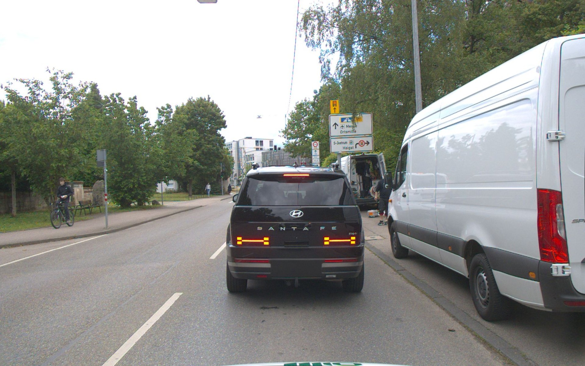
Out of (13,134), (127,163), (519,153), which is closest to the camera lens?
(519,153)

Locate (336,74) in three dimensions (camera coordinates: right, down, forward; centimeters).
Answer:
(201, -511, 2503)

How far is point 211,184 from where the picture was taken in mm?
72289

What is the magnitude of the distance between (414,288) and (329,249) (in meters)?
1.85

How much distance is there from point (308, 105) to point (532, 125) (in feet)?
197

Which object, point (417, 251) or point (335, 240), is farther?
point (417, 251)

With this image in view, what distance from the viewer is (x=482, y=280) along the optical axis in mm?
5549

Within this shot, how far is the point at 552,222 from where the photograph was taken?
13.2ft

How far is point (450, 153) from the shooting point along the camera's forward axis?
641 cm

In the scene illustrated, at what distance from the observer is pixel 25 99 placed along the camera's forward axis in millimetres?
20969

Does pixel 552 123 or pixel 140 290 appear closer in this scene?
pixel 552 123

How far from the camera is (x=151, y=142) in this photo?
120 feet

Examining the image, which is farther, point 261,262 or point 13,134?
point 13,134

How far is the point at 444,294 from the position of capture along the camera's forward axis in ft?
21.5

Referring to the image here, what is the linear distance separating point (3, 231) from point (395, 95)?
15443 millimetres

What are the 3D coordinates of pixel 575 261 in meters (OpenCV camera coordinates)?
(2.14, 0.60, 3.79)

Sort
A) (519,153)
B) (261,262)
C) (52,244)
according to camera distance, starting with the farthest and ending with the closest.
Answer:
(52,244) > (261,262) > (519,153)

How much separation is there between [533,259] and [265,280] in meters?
3.97

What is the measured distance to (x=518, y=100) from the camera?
458 cm

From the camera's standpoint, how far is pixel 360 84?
73.1ft

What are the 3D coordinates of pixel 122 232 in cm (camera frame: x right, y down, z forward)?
(-656, 188, 1842)

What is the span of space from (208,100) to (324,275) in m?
57.2

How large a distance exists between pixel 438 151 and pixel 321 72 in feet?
57.1
